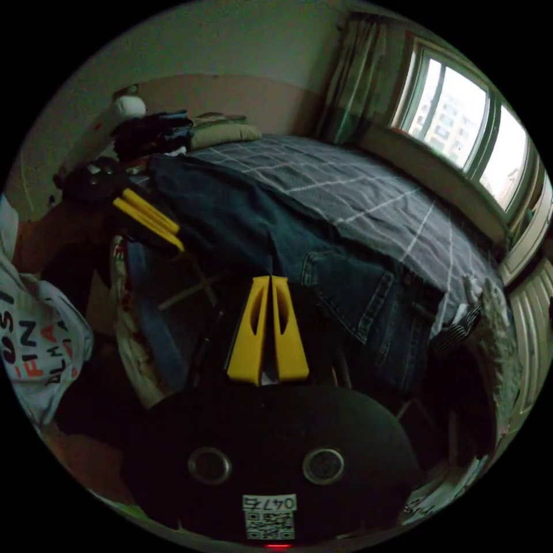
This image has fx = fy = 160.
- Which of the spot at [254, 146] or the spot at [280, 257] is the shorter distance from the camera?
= spot at [280, 257]
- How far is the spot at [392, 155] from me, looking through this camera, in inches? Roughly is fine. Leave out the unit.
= 56
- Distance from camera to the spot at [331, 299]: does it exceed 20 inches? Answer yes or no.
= no
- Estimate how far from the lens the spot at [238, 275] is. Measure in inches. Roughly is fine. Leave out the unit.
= 14
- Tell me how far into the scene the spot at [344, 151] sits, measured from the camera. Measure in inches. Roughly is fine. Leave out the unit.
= 56
